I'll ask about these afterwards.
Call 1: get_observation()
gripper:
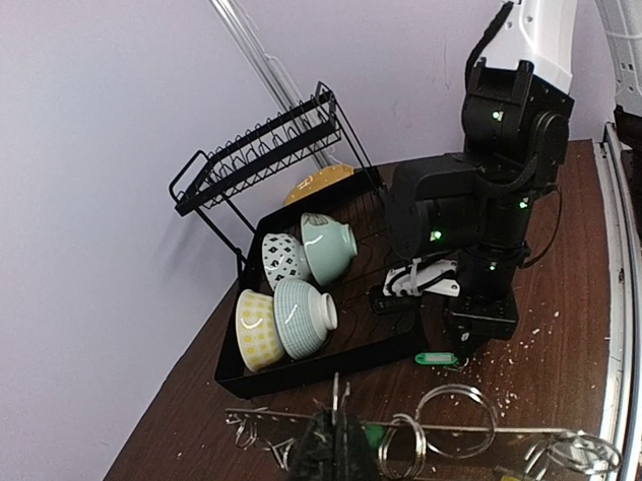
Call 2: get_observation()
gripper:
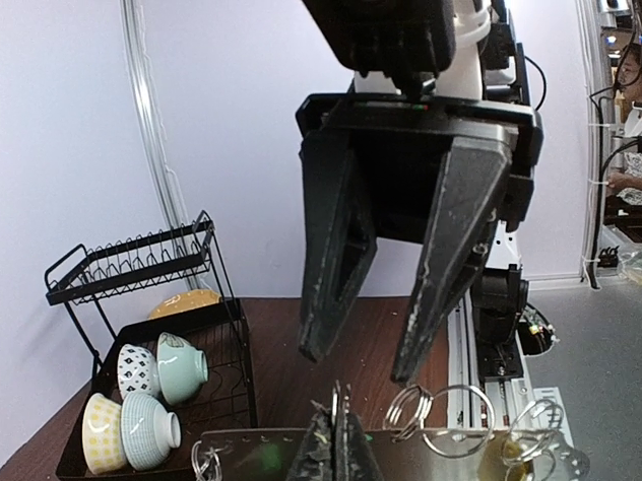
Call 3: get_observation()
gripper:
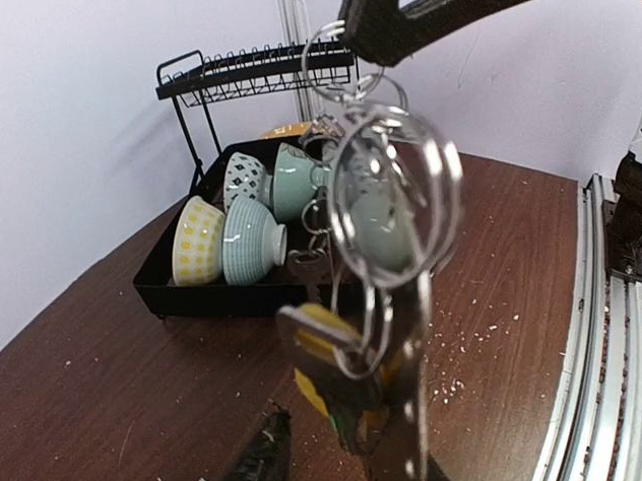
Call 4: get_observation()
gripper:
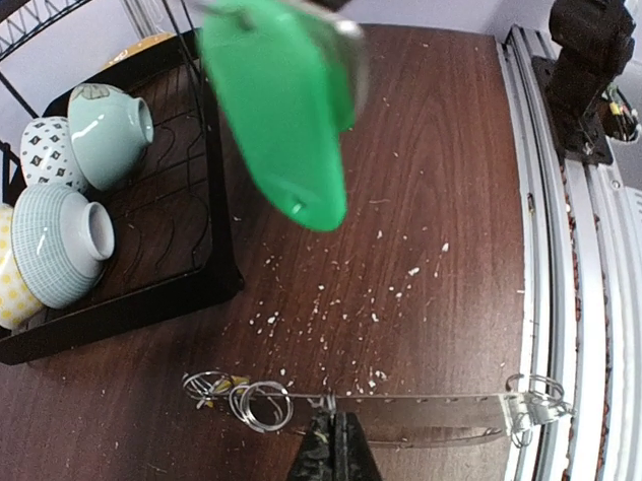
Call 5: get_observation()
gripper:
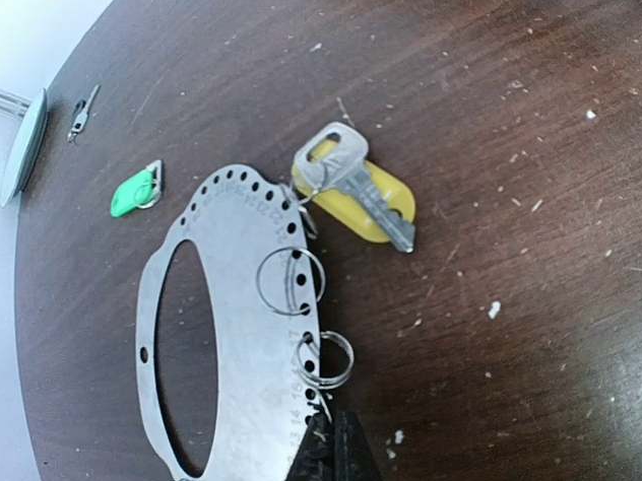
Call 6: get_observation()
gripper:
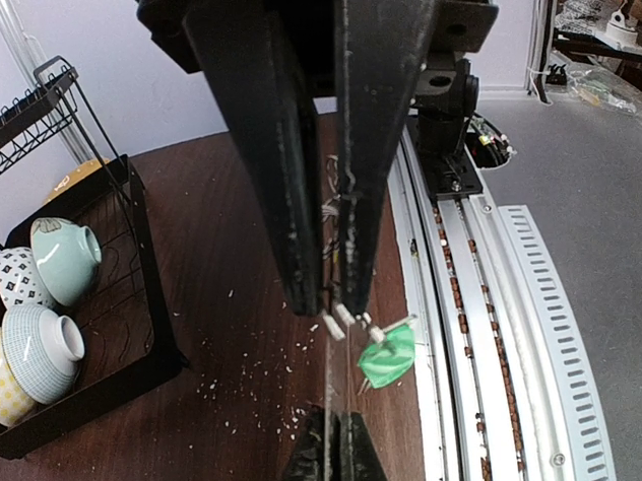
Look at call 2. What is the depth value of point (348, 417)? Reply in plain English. The estimated depth of point (348, 417) from the camera is 0.084 metres.
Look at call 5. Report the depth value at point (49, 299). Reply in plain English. The range from the camera to point (49, 299) is 0.248 metres.
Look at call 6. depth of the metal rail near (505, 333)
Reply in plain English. Relative to the camera, the metal rail near (505, 333) sits at a depth of 0.267 metres.
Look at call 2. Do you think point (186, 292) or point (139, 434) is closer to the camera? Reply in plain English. Of point (186, 292) and point (139, 434), the camera is closer to point (139, 434).
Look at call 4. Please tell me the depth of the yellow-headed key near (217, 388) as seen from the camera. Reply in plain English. Measured from the camera, the yellow-headed key near (217, 388) is 0.225 metres away.
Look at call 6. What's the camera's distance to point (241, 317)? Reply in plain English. The photo places point (241, 317) at a depth of 0.334 metres.
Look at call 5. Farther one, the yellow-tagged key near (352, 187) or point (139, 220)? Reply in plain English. Between the yellow-tagged key near (352, 187) and point (139, 220), the object deeper in the scene is point (139, 220).
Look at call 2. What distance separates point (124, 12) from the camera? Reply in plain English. Looking through the camera, point (124, 12) is about 0.686 metres away.
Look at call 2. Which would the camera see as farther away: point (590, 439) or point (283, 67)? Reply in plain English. Ranking point (590, 439) and point (283, 67) by depth, the farther comes out as point (283, 67).
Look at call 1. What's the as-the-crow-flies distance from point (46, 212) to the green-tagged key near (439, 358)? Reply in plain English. A string stretched from point (46, 212) to the green-tagged key near (439, 358) would measure 0.653 metres.
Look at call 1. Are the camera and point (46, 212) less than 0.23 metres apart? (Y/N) N
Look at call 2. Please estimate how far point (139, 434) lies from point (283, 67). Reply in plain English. Measured point to point, point (139, 434) and point (283, 67) are 0.697 metres apart.
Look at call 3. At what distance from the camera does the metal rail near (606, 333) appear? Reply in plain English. Measured from the camera, the metal rail near (606, 333) is 0.287 metres away.
